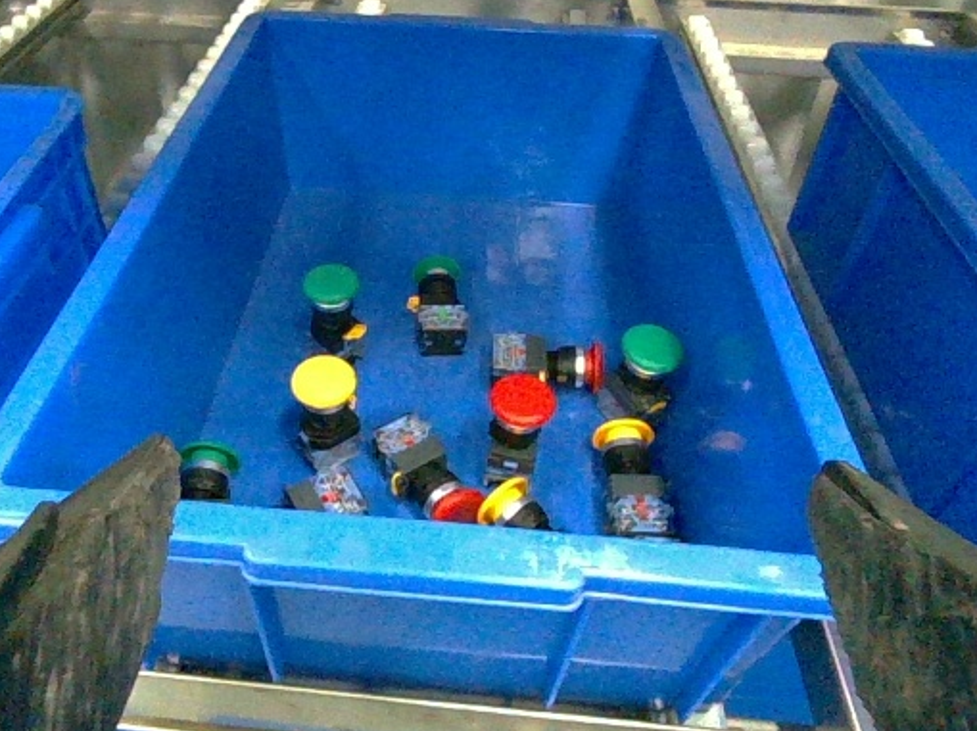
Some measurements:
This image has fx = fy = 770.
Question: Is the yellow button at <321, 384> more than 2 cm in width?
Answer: Yes

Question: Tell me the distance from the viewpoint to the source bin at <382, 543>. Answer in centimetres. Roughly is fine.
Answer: ~28 cm

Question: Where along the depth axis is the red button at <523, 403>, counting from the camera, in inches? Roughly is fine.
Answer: ~18 in

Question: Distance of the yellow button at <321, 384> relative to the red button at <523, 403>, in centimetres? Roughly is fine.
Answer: ~12 cm

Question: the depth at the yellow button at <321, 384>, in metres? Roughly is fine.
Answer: ~0.46 m

